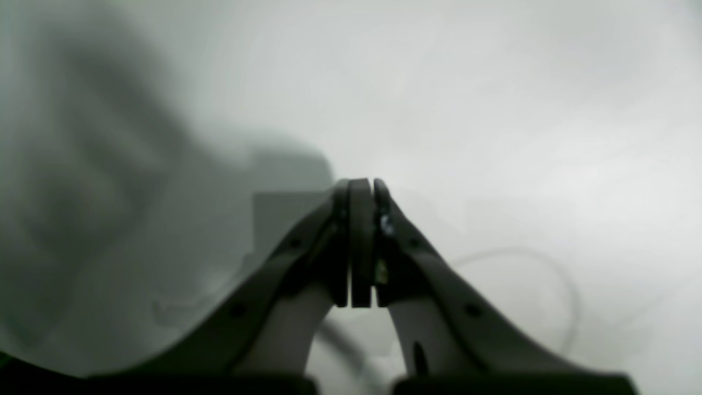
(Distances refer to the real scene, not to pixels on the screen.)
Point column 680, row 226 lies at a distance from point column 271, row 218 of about 19.8 cm.
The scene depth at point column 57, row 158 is 18.2 cm.
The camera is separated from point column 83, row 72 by 16.3 cm.
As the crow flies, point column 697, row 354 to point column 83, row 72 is 35.7 cm.
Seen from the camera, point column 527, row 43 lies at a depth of 12.5 cm.
